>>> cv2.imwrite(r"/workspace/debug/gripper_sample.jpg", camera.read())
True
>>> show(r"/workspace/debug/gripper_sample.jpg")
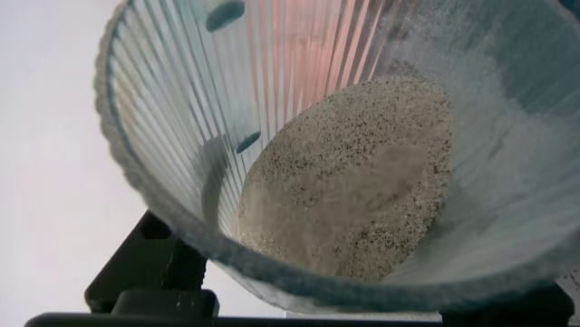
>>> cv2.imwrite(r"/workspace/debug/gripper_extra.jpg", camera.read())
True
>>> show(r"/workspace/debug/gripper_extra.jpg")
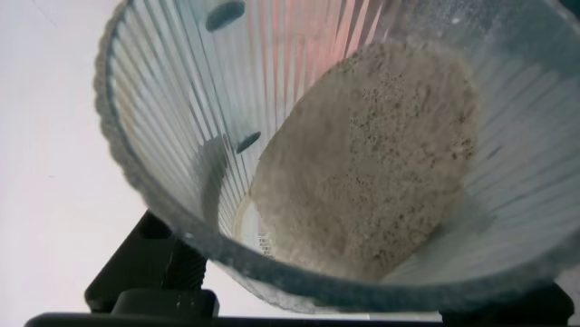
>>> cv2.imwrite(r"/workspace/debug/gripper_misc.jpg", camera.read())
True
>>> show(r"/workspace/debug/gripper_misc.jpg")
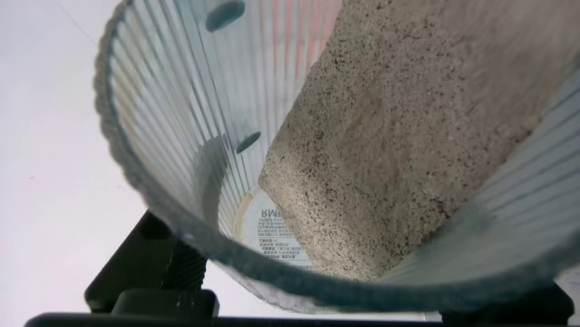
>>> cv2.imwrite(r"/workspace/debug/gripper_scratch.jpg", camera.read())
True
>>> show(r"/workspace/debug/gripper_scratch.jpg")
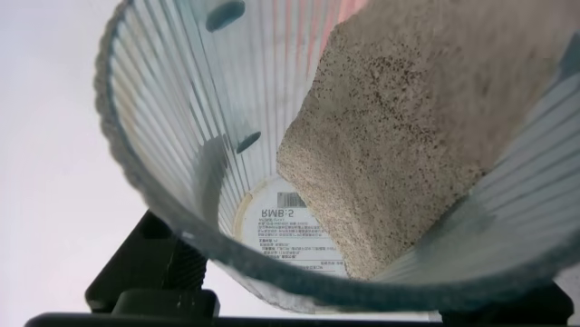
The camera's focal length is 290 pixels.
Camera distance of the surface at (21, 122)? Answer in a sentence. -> The depth is 12.1 in.
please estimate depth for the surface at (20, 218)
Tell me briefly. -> 12.3 in from the camera.
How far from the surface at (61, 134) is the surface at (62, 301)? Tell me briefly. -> About 7.2 in apart.
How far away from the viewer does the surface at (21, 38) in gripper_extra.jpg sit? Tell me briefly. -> Maybe 11.4 in.
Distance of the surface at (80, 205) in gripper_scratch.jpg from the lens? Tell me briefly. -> Roughly 12.5 in.
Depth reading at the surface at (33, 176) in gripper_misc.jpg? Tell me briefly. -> Approximately 11.5 in.
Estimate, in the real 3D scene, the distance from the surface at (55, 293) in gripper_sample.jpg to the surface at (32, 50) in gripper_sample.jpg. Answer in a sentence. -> They're about 10.5 in apart.
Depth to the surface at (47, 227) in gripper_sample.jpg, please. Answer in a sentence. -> That's 12.9 in.
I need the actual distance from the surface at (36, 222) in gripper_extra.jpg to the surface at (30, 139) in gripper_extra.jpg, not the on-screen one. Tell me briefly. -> Straight line: 3.4 in.
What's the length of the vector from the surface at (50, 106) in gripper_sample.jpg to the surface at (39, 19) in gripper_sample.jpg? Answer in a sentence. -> It comes to 3.5 in.
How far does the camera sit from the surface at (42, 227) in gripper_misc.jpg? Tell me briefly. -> Somewhere near 11.6 in.
